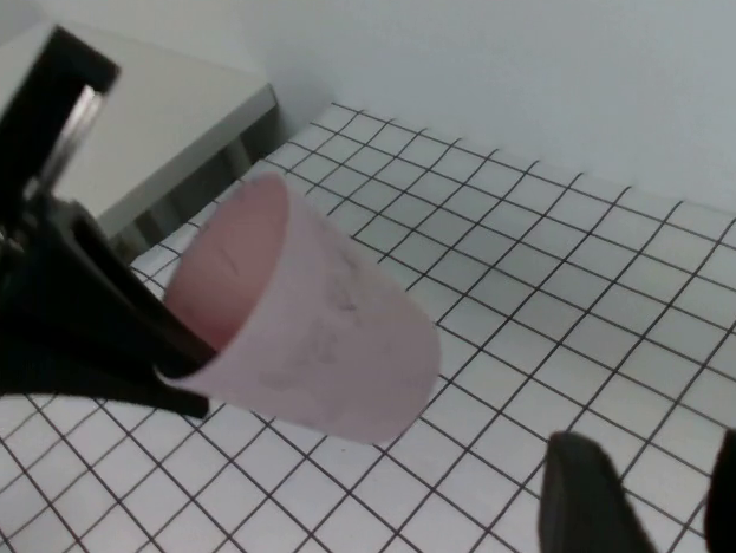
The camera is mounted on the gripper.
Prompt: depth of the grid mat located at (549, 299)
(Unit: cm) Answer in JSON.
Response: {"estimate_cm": 58.9}

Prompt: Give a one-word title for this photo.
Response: Grasp

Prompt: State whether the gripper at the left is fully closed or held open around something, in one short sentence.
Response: It is held partly open, gripping the rim of a cup.

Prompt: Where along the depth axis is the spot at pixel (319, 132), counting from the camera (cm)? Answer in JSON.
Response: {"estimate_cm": 81.5}

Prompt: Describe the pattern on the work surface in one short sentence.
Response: It has a grid of thin black lines on white.

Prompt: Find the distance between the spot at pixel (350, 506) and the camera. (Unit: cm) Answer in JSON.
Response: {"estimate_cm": 51.3}

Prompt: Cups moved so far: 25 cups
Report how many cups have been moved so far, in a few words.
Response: 25 cups

